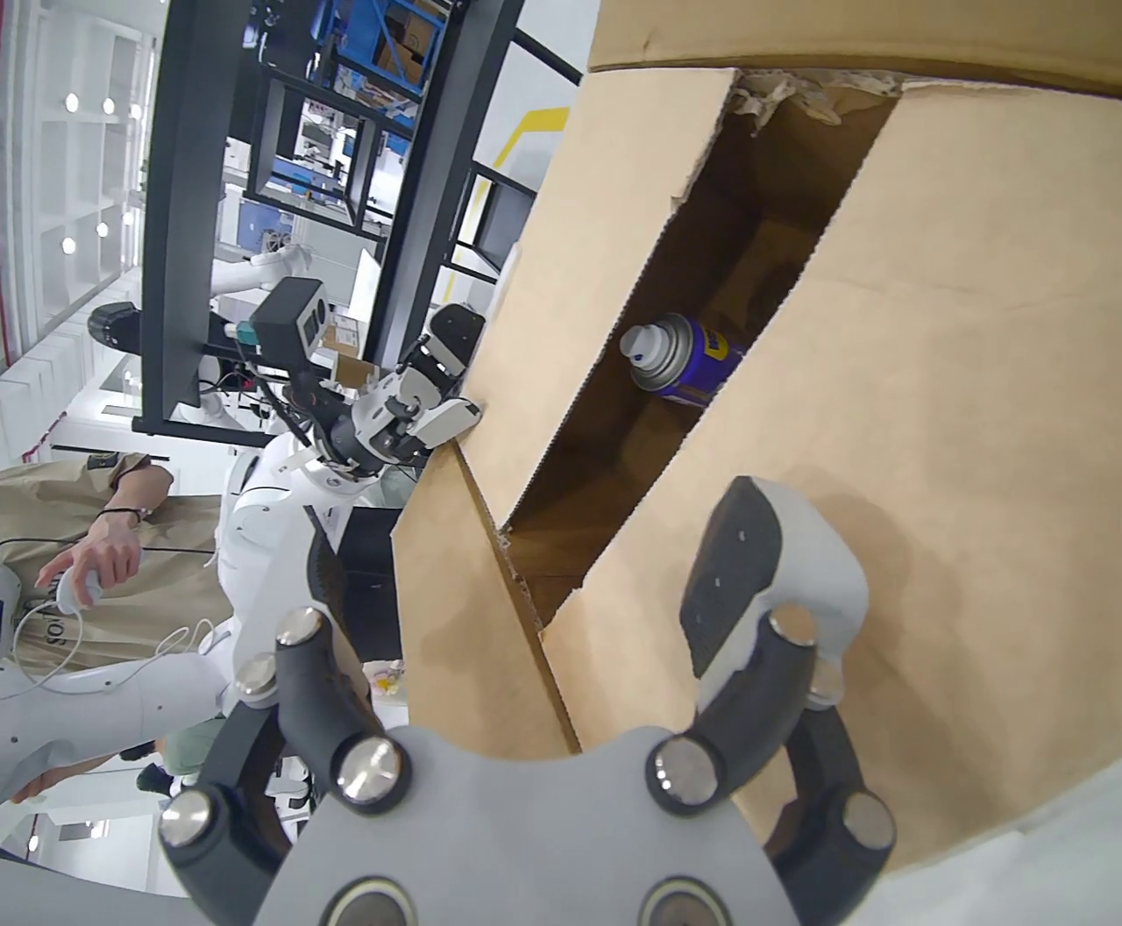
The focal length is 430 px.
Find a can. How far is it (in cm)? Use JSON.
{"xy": [678, 359], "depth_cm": 21.7}
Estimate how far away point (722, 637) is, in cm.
8.2
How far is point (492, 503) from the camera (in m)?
0.25
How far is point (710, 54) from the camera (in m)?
0.14
